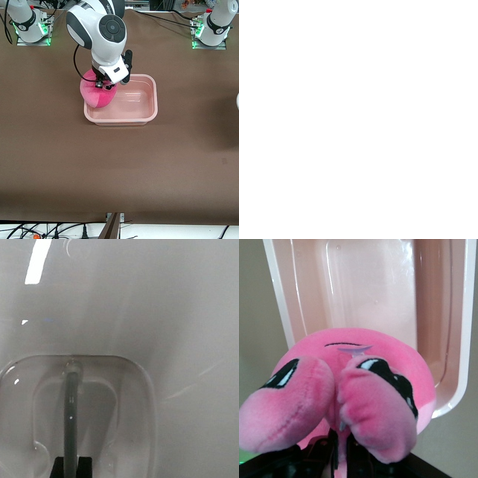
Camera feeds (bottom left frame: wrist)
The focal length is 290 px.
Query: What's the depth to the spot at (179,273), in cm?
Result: The depth is 20.9cm.
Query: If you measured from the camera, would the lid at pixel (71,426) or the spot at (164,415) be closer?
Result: The lid at pixel (71,426) is nearer the lens.
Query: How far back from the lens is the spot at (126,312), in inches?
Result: It's roughly 8.2in from the lens.
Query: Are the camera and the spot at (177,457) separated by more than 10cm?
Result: Yep.
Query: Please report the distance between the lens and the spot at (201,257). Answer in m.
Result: 0.207m or so.
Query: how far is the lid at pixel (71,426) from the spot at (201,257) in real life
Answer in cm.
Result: Approximately 14.4cm.
